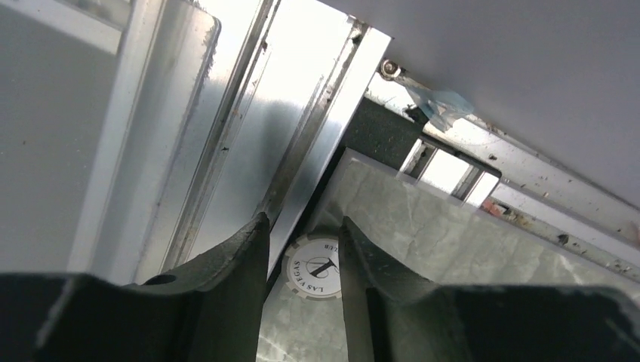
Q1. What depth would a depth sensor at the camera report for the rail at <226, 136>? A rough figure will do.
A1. about 13 cm

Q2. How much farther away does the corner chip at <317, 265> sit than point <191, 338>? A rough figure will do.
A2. about 11 cm

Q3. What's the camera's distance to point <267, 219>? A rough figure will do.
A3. about 14 cm

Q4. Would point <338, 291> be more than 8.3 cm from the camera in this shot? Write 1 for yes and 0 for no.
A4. 1

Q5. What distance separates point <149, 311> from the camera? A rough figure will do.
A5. about 4 cm

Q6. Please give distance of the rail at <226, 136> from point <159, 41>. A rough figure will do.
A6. about 4 cm

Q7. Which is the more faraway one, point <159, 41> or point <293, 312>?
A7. point <293, 312>

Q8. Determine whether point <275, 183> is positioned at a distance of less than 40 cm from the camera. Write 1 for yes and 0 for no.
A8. 1

